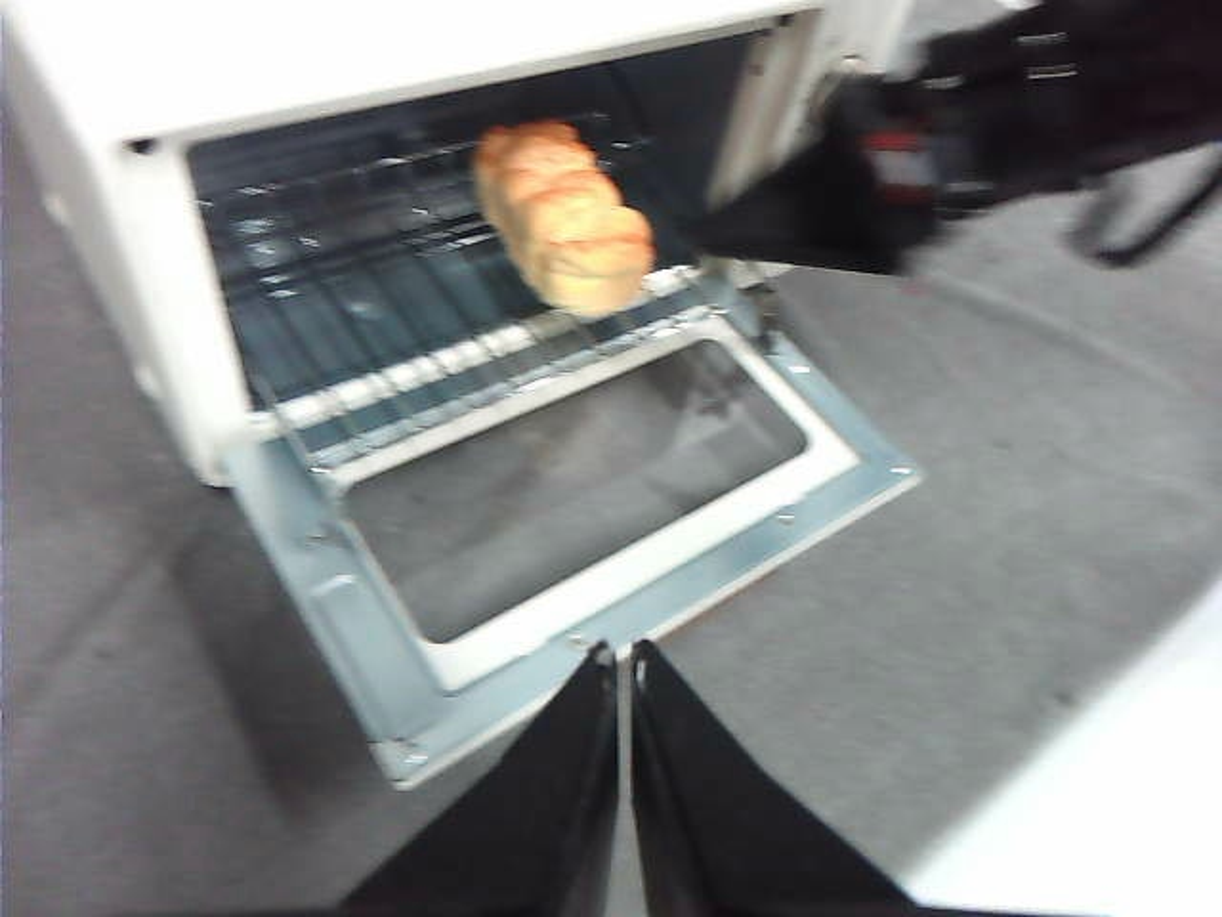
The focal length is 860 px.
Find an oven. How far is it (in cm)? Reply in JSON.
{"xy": [384, 58], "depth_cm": 27.6}
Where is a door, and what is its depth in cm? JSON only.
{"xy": [631, 554], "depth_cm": 38.2}
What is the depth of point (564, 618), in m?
0.356
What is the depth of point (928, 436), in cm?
52.0
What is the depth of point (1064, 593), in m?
0.468
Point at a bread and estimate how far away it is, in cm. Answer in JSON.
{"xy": [568, 214], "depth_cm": 40.0}
